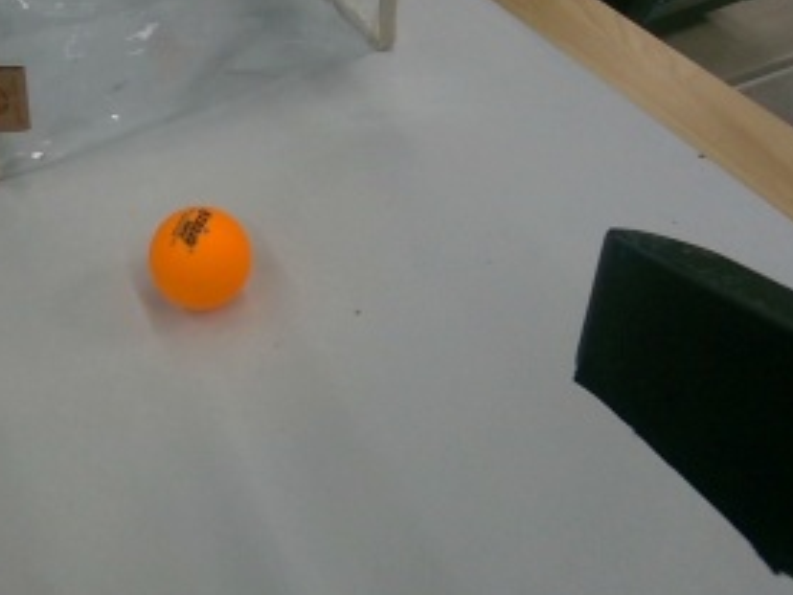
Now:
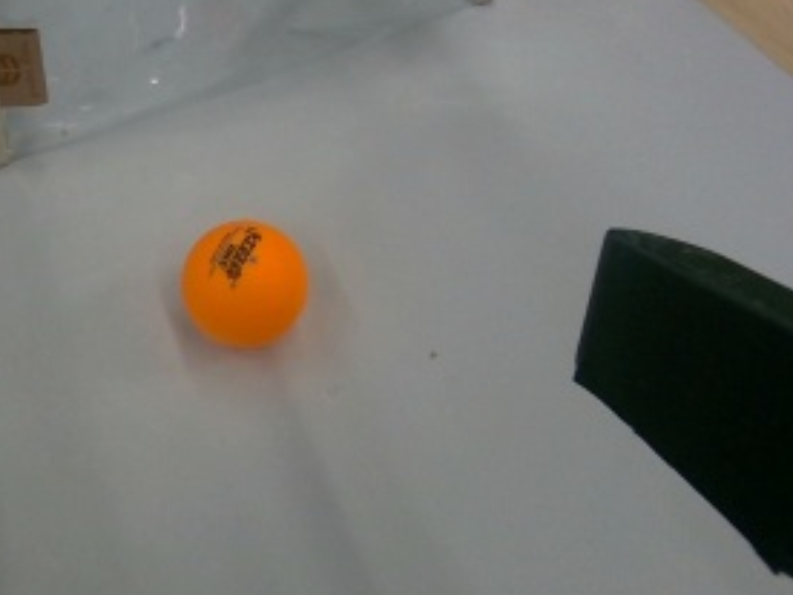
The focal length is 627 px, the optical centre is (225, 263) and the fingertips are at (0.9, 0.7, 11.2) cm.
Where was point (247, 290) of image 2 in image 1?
[202, 254]
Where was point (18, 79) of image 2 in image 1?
[7, 108]
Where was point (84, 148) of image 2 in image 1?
[61, 169]
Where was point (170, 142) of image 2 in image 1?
[133, 160]
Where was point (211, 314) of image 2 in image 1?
[173, 280]
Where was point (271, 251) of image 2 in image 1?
[220, 225]
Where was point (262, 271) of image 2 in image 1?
[214, 240]
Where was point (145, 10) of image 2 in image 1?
[107, 60]
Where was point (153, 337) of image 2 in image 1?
[126, 311]
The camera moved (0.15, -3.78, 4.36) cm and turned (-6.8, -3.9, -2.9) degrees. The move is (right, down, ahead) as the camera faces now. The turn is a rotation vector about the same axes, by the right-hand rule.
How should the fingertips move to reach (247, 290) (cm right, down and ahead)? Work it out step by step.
Match in image 1: (202, 254)
Lens distortion: small
With the camera's turn undone = (202, 254) rotated by (6.8, 3.9, 2.9) degrees = (247, 179)
Shift in y = 179 - 290 = -111 px
Pixels from centre = 179 - 263 = -84 px
Depth = (focal length × move down - pixels from centre × move ahead) / shift = (627 × (-3.78) - (-84) × 4.36) / (-111) = (-2370.06 - (-366.24)) / (-111) = -2003.82 / (-111) = 18.1 cm
Right of the camera = (x - centre x) × depth / focal length = (247 - 225) × 18.1 / 627 = 0.6 cm
Down from the camera = (y - centre y) × depth / focal length = (290 - 263) × 18.1 / 627 = 0.8 cm
From the fingertips = (right, down, depth) - fingertips = (0.6, 0.8, 18.1) - (0.9, 0.7, 11.2) = (-0.3, 0.1, 6.9) cm
Between the fingers? no
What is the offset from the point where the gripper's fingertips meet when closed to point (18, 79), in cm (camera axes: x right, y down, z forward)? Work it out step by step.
Match in image 1: (7, 108)
Lens distortion: small
With the camera's turn undone = (7, 108) rotated by (6.8, 3.9, 2.9) degrees = (57, 20)
Shift in y = 20 - 79 = -59 px
Pixels from centre = 20 - 263 = -243 px
Depth = (focal length × move down - pixels from centre × move ahead) / shift = (627 × (-3.78) - (-243) × 4.36) / (-59) = (-2370.06 - (-1059.48)) / (-59) = -1310.58 / (-59) = 22.2 cm
Right of the camera = (x - centre x) × depth / focal length = (18 - 225) × 22.2 / 627 = -7.3 cm
Down from the camera = (y - centre y) × depth / focal length = (79 - 263) × 22.2 / 627 = -6.5 cm
From the fingertips = (right, down, depth) - fingertips = (-7.3, -6.5, 22.2) - (0.9, 0.7, 11.2) = (-8.2, -7.2, 11.0) cm
Between the fingers? no
